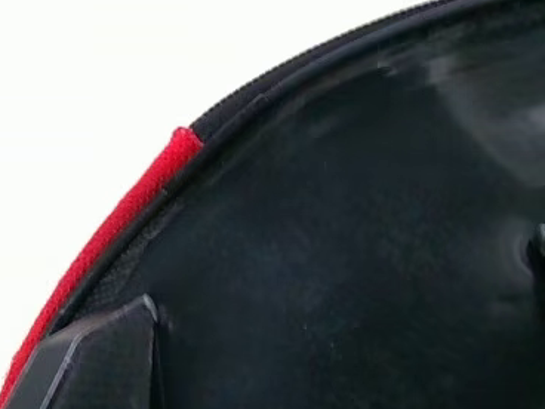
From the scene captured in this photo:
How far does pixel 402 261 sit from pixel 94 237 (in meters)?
0.055

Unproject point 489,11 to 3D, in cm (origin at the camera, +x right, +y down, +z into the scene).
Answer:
(4.0, -3.5, 11.0)

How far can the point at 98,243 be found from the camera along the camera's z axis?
3.89 inches

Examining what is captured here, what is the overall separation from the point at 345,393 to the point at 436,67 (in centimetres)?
6.1

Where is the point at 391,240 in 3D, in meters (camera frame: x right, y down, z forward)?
(0.021, 0.006, 0.101)

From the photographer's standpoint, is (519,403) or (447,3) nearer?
(519,403)

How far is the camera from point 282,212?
0.102 metres

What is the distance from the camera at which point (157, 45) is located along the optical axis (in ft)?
0.499

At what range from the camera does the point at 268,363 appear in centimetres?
9.4

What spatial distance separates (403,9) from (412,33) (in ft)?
0.105

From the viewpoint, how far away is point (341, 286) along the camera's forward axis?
9.8cm

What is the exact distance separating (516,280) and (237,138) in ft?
0.176

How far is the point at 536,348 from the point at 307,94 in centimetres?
5.9

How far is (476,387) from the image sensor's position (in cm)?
8.9

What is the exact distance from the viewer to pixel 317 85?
0.109 metres

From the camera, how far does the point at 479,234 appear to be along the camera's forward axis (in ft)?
0.329

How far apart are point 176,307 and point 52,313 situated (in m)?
0.020

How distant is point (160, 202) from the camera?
10.1cm

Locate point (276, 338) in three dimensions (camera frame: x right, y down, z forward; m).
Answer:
(0.001, 0.022, 0.095)
